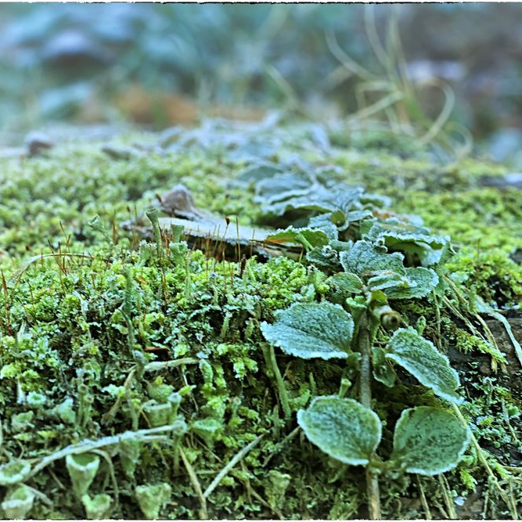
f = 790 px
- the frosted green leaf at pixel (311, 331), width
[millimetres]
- 13 millimetres.
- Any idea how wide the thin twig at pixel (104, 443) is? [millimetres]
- 2 millimetres.
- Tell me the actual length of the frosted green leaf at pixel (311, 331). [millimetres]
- 21 millimetres.
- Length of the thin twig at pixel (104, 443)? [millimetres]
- 35 millimetres.
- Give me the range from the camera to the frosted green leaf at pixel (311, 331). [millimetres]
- 183 millimetres.
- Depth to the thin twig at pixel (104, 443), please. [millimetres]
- 164 millimetres.
